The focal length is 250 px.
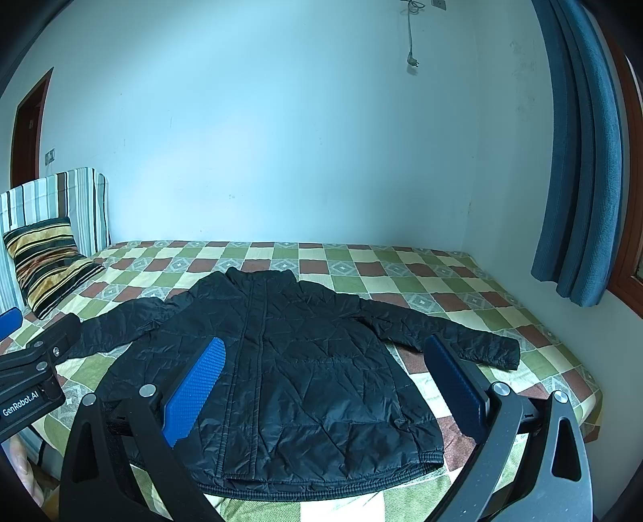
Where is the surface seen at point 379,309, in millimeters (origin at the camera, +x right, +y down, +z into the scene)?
(134, 99, 598)

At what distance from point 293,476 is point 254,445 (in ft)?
0.226

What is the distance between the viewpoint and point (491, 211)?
893mm

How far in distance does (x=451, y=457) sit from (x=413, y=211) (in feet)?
3.271

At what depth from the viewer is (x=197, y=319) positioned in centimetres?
50.8

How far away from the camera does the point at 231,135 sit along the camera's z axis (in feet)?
2.874

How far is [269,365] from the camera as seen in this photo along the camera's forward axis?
393mm

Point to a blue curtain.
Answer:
[575, 168]

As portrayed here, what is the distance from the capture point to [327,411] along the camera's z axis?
1.041 ft

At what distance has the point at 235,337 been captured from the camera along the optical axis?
476 mm

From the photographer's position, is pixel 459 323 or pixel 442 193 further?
pixel 442 193

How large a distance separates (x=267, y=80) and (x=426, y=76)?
2.322 ft

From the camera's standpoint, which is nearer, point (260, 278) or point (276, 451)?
point (276, 451)

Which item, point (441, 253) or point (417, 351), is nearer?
point (417, 351)

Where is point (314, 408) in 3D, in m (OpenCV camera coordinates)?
(-0.016, 0.203, 0.320)

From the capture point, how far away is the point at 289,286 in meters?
0.680

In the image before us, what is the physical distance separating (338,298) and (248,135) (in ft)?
2.499

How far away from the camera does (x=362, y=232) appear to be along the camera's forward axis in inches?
42.42
